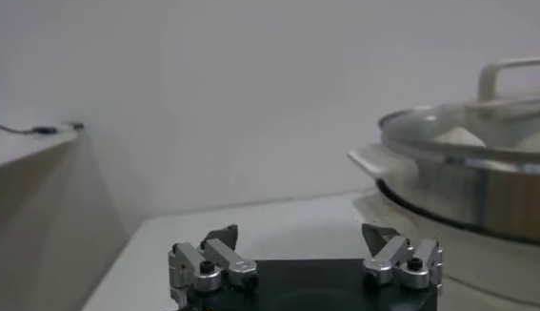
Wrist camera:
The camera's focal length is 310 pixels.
Compare the depth of the spot at pixel [342, 166] and the spot at pixel [463, 305]. Which is farther? Tell me briefly. The spot at pixel [342, 166] lies farther out.
Given the spot at pixel [36, 57] and the spot at pixel [163, 288], return the one farther from the camera. Tell me briefly. Farther: the spot at pixel [36, 57]
how far away is the spot at pixel [182, 74] from the spot at pixel [463, 305]
Measure in mm. Tell me briefly. I'd say 596 millimeters.
Compare the spot at pixel [336, 191] with the spot at pixel [135, 19]: which one is closer to the camera? Tell me briefly. The spot at pixel [135, 19] is the nearer one.
Has the spot at pixel [182, 74] got more than 800 millimeters of space between it and the camera? no
Tell me the distance between the spot at pixel [135, 19] and the spot at pixel [36, 57]. Measure in mm. Tell me briefly. About 202 millimeters, straight-line.
